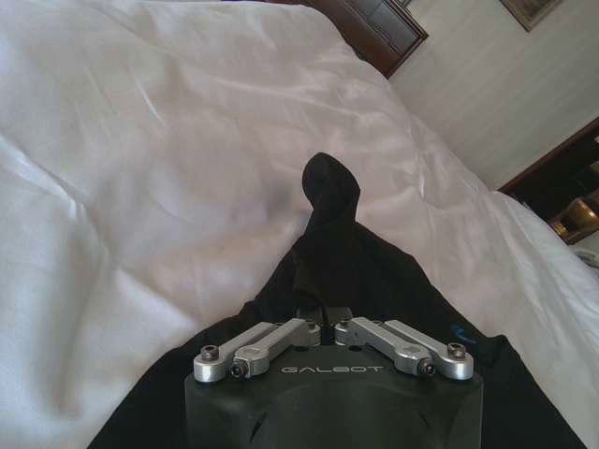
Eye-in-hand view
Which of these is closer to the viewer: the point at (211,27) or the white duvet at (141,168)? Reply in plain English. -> The white duvet at (141,168), it seems.
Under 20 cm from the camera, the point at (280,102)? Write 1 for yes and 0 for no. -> 0
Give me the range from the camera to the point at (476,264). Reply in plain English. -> That's 63.3 cm.
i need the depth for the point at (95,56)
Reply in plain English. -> Approximately 23.7 cm.
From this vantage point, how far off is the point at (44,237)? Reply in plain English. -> Roughly 16.6 cm from the viewpoint.
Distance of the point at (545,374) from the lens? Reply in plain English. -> Roughly 53.1 cm from the viewpoint.
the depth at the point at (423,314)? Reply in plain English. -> Roughly 35.6 cm.
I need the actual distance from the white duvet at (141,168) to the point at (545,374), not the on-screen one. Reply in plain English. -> Just about 60.0 cm.
